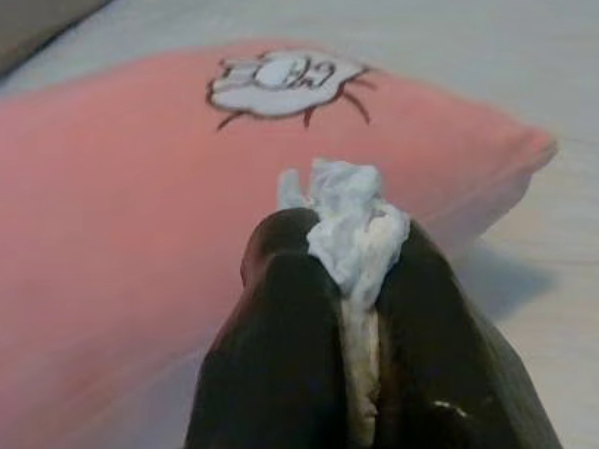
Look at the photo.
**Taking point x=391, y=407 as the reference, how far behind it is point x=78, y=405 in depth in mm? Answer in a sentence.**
Point x=78, y=405 is farther by 146mm.

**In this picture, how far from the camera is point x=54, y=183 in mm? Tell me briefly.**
Approximately 238mm.

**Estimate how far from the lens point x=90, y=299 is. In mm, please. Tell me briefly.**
Roughly 213mm from the viewpoint.

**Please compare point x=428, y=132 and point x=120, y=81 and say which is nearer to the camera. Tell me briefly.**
Should be point x=428, y=132.

